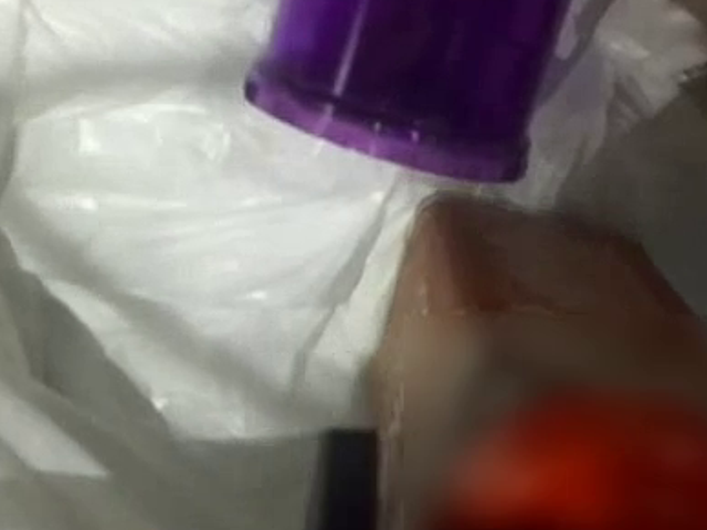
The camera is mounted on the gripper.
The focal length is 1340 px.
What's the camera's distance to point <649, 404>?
About 15.2 centimeters.

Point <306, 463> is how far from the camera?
The camera is 25.0 centimeters from point <306, 463>.

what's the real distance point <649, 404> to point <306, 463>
10.9 centimeters

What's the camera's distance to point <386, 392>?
22.3 centimeters or so.

